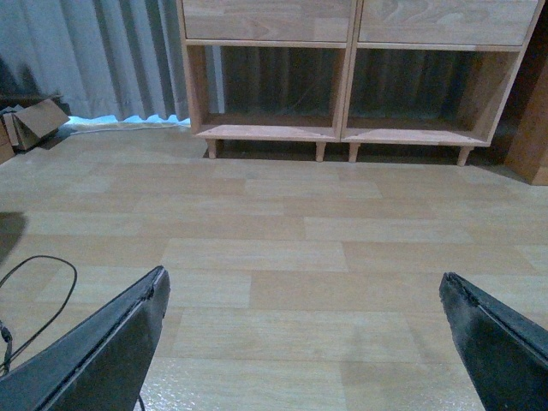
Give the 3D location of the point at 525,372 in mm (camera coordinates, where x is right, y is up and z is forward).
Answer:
(54, -35, 72)

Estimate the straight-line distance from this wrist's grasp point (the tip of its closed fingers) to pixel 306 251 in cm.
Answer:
83.8

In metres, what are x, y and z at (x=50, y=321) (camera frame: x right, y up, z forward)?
(-0.474, -0.236, 0.719)

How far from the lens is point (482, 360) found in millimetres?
84

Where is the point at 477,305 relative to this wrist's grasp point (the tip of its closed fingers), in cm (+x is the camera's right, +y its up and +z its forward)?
(4.2, -0.3, -1.6)

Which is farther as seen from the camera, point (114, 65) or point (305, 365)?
point (114, 65)

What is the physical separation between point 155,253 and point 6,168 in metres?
0.930

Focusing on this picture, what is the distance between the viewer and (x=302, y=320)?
0.736m

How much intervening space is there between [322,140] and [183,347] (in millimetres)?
1034

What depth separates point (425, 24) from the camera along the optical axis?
1.167 meters

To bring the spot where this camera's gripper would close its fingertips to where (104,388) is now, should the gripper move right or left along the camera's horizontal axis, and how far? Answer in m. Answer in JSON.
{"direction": "left", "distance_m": 0.045}

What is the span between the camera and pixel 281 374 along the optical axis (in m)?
0.628

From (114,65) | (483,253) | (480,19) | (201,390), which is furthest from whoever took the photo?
(114,65)

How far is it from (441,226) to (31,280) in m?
1.129

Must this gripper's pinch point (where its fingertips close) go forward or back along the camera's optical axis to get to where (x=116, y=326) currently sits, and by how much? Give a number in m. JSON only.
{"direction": "back", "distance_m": 0.028}

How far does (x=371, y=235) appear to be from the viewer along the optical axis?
3.273 ft

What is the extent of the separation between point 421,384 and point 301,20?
3.684ft

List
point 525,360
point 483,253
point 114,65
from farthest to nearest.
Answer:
point 114,65
point 483,253
point 525,360

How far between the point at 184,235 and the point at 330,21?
864 millimetres

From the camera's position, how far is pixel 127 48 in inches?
66.45

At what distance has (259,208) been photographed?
1113mm

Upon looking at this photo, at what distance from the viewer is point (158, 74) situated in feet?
5.815

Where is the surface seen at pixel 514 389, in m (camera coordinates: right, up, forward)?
(0.053, -0.040, 0.075)

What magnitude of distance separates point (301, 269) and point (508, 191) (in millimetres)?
915

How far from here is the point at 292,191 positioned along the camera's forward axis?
1.223 m

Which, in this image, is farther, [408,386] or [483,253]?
[483,253]

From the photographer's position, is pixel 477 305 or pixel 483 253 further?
pixel 483 253
